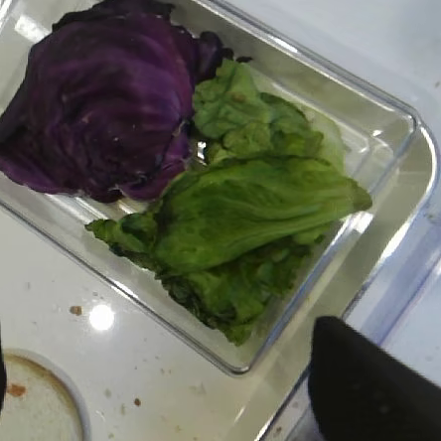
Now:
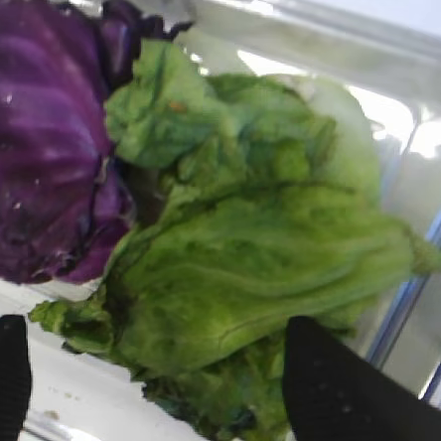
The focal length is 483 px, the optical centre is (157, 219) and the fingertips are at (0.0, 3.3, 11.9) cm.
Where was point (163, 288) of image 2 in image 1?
[196, 213]
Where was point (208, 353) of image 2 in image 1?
[217, 256]
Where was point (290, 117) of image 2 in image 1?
[299, 124]
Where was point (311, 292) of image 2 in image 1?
[293, 218]
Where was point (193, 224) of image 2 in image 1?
[230, 170]
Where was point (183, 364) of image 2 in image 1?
[198, 263]
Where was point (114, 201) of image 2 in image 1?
[181, 149]
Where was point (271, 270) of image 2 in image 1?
[273, 202]
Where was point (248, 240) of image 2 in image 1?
[262, 185]
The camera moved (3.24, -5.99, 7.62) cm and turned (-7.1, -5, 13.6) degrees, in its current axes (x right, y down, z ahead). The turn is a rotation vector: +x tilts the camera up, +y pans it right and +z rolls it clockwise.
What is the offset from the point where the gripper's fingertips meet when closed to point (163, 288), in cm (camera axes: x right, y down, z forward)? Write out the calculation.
Match in image 1: (196, 213)
Lens distortion: small
With the camera's turn undone = (196, 213) rotated by (7.1, 5, -13.6) degrees = (229, 139)
Parallax in y = 139 − 288 = -149 px
Pixels from centre = 139 − 219 = -80 px
Depth = (focal length × move down − pixels from centre × move ahead) ÷ parallax = (483 × (-5.99) − (-80) × 7.62) ÷ (-149) = (-2893.17 − (-609.6)) ÷ (-149) = -2283.57 ÷ (-149) = 15.3 cm
Right of the camera = (x − centre x) × depth ÷ focal length = (163 − 157) × 15.3 ÷ 483 = 0.2 cm
Down from the camera = (y − centre y) × depth ÷ focal length = (288 − 219) × 15.3 ÷ 483 = 2.2 cm
Offset = (right, down, depth) − fingertips = (0.2, 2.2, 15.3) − (0.0, 3.3, 11.9) = (0.2, -1.1, 3.4) cm
Between the fingers? no
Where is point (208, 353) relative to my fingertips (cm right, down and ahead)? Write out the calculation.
Match in image 1: (217, 256)
Lens distortion: small
With the camera's turn undone = (217, 256) rotated by (7.1, 5, -13.6) degrees = (260, 176)
Parallax in y = 176 − 353 = -177 px
Pixels from centre = 176 − 219 = -43 px
Depth = (focal length × move down − pixels from centre × move ahead) ÷ parallax = (483 × (-5.99) − (-43) × 7.62) ÷ (-177) = (-2893.17 − (-327.66)) ÷ (-177) = -2565.51 ÷ (-177) = 14.5 cm
Right of the camera = (x − centre x) × depth ÷ focal length = (208 − 157) × 14.5 ÷ 483 = 1.5 cm
Down from the camera = (y − centre y) × depth ÷ focal length = (353 − 219) × 14.5 ÷ 483 = 4.0 cm
Offset = (right, down, depth) − fingertips = (1.5, 4.0, 14.5) − (0.0, 3.3, 11.9) = (1.5, 0.7, 2.6) cm
Between the fingers? no
